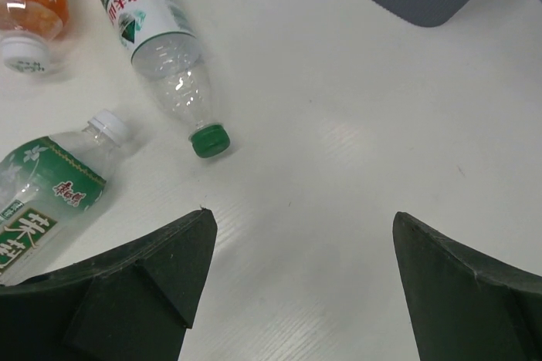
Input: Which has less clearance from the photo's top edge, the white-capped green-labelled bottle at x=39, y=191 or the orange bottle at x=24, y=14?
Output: the orange bottle
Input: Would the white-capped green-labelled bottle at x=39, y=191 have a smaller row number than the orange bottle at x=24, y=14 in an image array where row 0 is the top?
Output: no
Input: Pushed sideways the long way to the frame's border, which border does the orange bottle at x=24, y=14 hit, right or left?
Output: right
